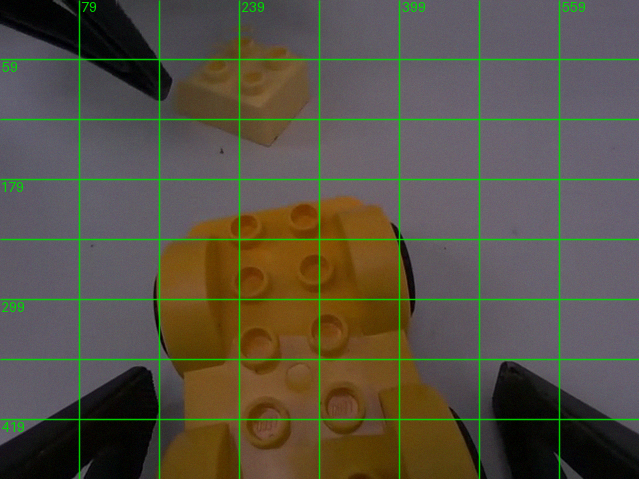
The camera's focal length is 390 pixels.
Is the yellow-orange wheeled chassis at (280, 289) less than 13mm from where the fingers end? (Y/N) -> N
